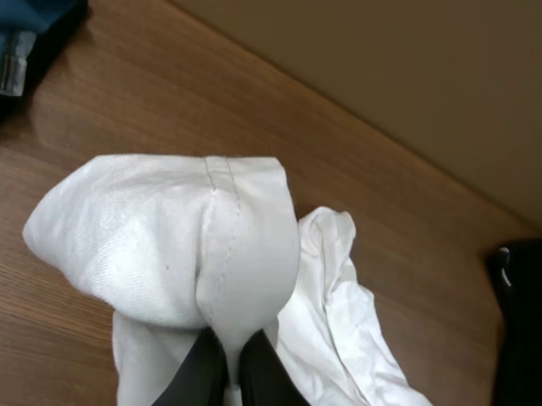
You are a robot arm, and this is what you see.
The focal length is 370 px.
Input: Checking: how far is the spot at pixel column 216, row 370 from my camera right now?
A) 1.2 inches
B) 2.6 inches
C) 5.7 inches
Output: B
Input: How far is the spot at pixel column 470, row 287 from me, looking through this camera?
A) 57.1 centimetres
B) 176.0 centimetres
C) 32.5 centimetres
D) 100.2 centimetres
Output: A
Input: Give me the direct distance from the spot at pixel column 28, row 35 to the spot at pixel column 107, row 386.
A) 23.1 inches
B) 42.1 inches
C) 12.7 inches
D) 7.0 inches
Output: C
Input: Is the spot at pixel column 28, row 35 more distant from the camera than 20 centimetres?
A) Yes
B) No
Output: A
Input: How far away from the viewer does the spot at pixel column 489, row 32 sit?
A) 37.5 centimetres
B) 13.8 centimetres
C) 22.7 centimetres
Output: A
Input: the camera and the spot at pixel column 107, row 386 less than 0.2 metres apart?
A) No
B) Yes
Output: A
